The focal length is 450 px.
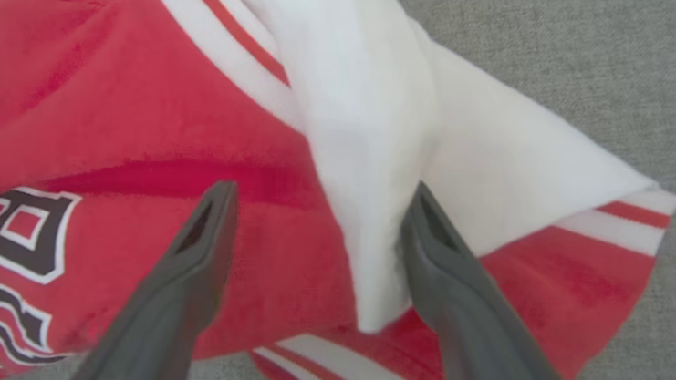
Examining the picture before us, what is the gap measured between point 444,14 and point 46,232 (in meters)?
0.131

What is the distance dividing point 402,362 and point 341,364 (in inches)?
0.59

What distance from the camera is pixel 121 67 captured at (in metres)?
0.126

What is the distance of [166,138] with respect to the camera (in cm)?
12.4

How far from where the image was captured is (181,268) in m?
0.081

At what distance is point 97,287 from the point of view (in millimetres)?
111

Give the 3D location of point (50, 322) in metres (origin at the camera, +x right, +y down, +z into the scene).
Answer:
(-0.074, 0.034, 0.113)

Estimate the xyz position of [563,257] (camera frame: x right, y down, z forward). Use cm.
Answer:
(5.7, 1.7, 11.3)

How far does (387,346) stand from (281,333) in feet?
0.087

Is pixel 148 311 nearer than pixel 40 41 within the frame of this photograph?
Yes

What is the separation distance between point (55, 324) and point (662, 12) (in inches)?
7.40

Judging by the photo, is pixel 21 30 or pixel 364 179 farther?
pixel 21 30

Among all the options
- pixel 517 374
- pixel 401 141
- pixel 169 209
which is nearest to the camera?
pixel 517 374

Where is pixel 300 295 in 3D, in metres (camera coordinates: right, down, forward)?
(-0.010, 0.027, 0.113)

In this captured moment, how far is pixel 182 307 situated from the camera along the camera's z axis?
0.247 ft

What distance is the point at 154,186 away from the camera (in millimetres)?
125

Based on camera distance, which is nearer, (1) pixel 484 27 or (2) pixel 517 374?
(2) pixel 517 374

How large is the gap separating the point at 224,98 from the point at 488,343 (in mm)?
93

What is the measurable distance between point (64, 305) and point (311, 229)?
66 millimetres

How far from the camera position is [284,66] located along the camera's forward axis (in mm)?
113

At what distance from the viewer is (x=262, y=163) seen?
0.412 feet

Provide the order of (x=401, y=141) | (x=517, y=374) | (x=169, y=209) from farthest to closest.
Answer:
1. (x=169, y=209)
2. (x=401, y=141)
3. (x=517, y=374)

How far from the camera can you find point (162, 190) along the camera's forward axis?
0.415 ft
